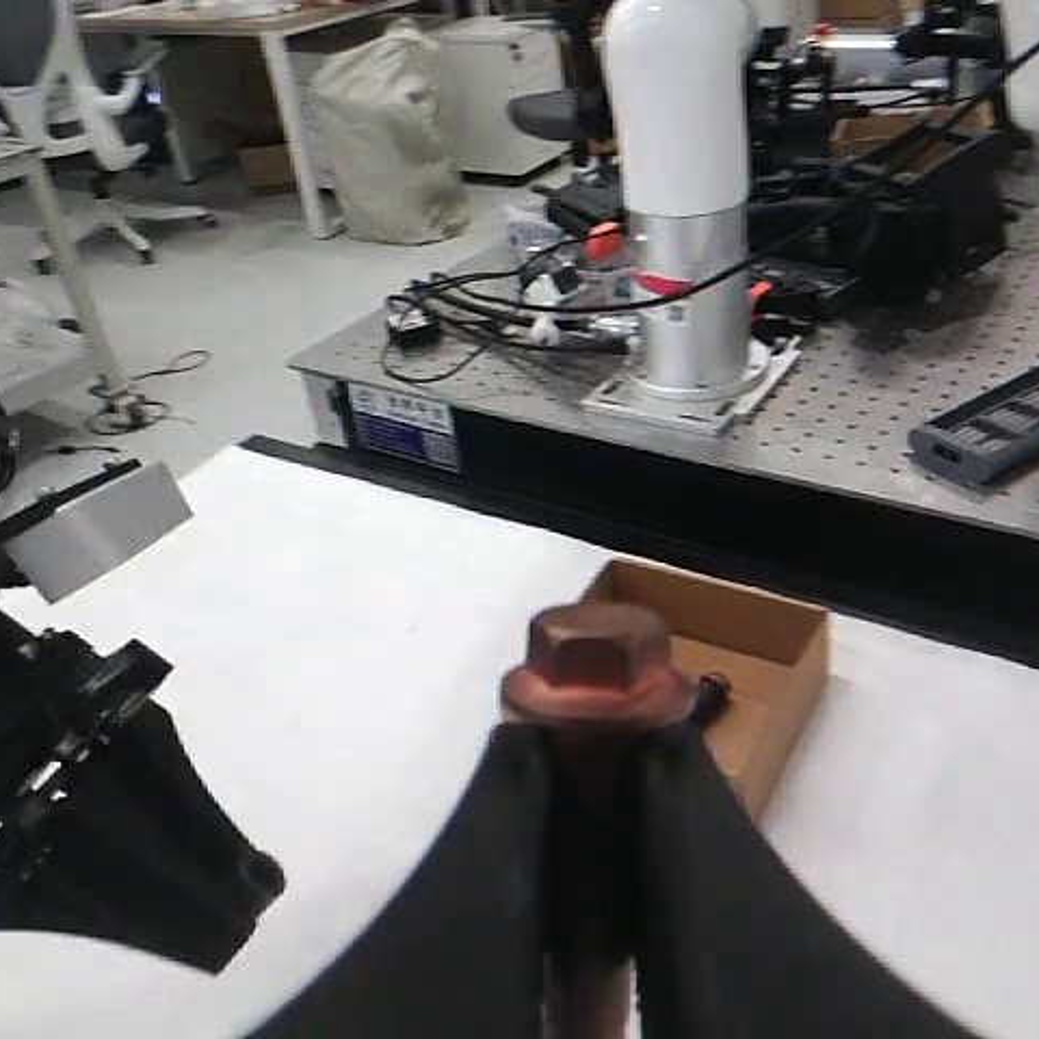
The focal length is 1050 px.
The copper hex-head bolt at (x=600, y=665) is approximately 1.5 centimeters in width.
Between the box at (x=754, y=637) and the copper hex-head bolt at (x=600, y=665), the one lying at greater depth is the box.
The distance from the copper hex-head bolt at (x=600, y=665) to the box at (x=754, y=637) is 57.6 centimeters.
